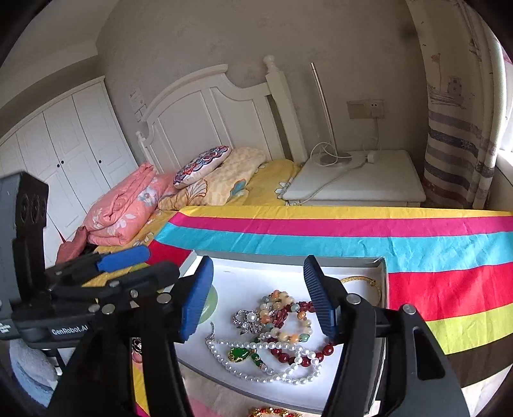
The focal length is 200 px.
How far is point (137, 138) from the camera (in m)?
1.70
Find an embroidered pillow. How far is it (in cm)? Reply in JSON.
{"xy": [207, 161], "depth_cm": 96.3}
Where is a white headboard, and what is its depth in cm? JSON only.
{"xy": [202, 112], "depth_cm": 110.3}
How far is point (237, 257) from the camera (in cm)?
28.7
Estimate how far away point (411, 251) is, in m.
0.20
